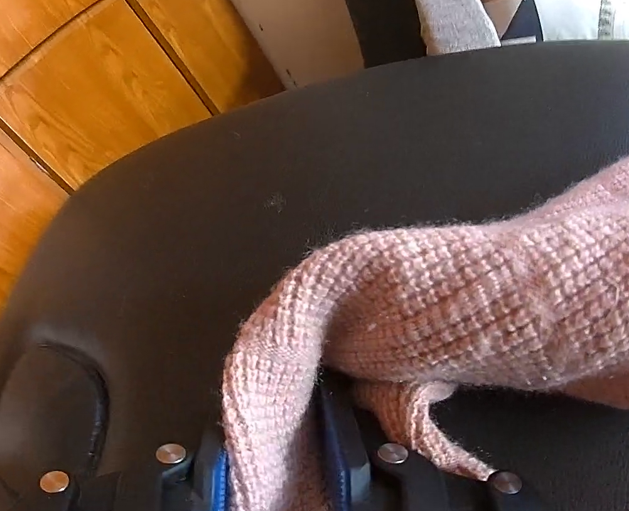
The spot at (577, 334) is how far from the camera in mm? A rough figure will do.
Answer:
approx. 72 mm
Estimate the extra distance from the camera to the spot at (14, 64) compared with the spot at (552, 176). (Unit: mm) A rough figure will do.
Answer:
approx. 211 mm
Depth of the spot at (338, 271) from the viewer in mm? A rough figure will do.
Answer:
approx. 94 mm
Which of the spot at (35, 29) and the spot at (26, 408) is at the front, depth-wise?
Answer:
the spot at (26, 408)
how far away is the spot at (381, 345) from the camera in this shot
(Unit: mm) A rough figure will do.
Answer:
approx. 92 mm
